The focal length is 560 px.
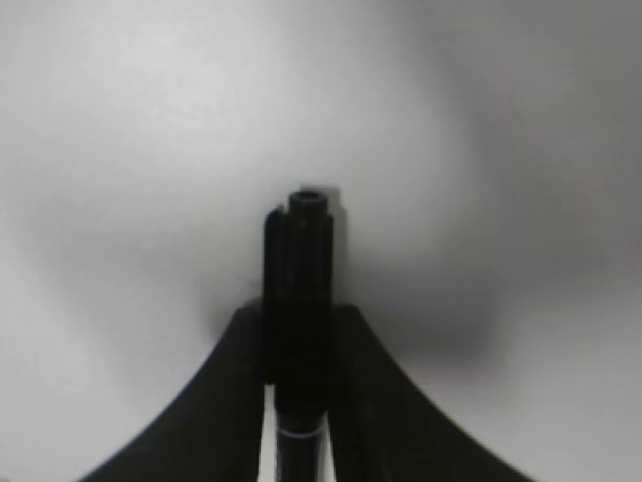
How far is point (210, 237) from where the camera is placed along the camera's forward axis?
0.108 metres

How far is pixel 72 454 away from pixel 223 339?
54 millimetres

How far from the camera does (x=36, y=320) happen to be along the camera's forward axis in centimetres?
11.5

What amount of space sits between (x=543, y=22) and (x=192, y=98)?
2.36 inches

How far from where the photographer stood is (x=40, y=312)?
0.114m

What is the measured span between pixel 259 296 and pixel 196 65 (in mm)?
45

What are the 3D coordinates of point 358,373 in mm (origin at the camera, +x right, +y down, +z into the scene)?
(6, 21, 91)

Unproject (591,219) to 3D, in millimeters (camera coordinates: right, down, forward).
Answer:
(50, -4, 107)

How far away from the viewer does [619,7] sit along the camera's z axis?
0.093 m

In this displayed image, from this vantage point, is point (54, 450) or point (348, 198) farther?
point (54, 450)

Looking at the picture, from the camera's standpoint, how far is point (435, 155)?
102 millimetres

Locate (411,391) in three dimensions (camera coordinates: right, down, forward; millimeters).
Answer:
(14, 23, 87)

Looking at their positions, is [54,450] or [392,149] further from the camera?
[54,450]

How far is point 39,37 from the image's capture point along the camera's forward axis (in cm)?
9.5

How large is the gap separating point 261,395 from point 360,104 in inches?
2.20

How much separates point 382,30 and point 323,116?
0.056 ft

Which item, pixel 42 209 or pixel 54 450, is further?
pixel 54 450

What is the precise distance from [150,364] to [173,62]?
6.1cm

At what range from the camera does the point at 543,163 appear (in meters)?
0.103

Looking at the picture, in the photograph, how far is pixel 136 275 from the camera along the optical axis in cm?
11.1

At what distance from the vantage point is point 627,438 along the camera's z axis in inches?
4.93
